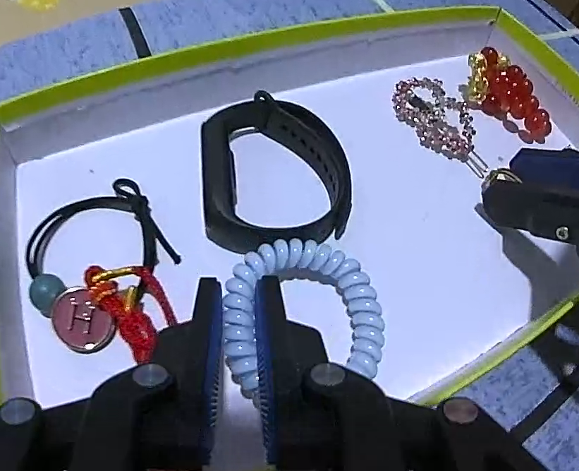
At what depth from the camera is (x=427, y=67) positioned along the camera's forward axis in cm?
21.8

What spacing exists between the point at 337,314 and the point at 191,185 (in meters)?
0.07

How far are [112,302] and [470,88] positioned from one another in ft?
0.62

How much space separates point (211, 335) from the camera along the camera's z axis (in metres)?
0.09

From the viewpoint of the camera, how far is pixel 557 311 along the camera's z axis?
0.12 metres

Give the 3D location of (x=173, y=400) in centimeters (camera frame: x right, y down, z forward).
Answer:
(-2.0, 3.1, 7.4)

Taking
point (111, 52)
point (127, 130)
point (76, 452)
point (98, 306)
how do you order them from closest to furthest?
point (76, 452), point (98, 306), point (127, 130), point (111, 52)

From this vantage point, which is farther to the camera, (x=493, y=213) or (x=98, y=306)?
(x=493, y=213)

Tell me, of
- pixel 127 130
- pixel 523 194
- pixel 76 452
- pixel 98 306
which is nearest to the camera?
pixel 76 452

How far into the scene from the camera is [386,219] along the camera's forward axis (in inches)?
6.46

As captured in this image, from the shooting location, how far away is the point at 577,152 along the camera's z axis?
5.93 inches

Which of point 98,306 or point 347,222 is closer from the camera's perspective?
point 98,306

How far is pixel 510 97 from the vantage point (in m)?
0.19

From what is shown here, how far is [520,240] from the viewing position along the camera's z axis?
0.16 m

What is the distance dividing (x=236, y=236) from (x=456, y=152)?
0.354ft

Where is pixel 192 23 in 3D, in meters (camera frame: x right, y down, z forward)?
(-0.054, -0.121, 0.223)

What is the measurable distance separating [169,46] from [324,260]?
0.15 m

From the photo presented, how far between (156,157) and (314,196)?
0.217 feet

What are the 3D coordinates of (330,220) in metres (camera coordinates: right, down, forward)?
(0.014, -0.005, 0.149)

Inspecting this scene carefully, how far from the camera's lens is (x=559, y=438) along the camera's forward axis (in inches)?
4.75

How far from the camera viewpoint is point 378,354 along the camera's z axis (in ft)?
0.41

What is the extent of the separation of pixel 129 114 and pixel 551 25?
0.32m

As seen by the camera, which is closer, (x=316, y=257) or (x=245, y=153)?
(x=316, y=257)
